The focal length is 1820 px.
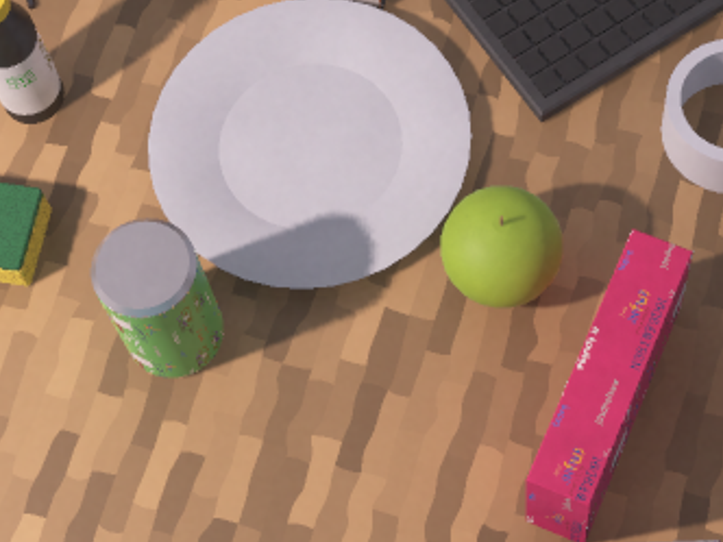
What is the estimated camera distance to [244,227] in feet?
4.082

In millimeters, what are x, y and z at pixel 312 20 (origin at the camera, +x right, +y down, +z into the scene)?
(-35, -180, 1297)

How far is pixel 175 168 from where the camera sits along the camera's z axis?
4.136ft

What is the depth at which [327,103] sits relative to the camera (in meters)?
1.281

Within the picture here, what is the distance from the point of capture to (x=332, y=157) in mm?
1264

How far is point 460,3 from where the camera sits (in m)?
1.292

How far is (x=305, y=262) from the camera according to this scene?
4.026 feet

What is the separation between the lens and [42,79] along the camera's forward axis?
125.5 cm

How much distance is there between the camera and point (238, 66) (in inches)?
50.82

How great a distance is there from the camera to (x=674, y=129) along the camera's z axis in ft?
3.962
